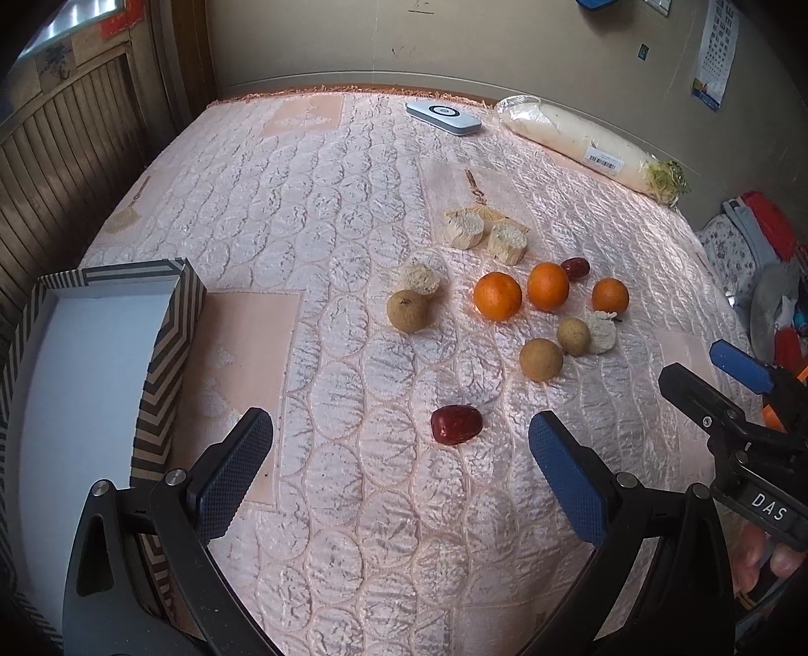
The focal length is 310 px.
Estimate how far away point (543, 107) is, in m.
0.311
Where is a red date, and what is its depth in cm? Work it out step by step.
Pixel: (456, 424)
Endpoints: (456, 404), (456, 445)
Size in pixels = 445 - 404 = 41 px
True size ≈ 2.1 cm
Distance = focal length × true size / size in pixels = 310 × 2.1 / 41 = 15.9 cm
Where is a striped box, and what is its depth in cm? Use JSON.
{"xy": [172, 323], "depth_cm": 14.6}
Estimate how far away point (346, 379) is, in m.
0.174
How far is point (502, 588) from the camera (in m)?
0.119
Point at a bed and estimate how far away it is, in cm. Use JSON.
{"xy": [354, 212], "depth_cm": 24.2}
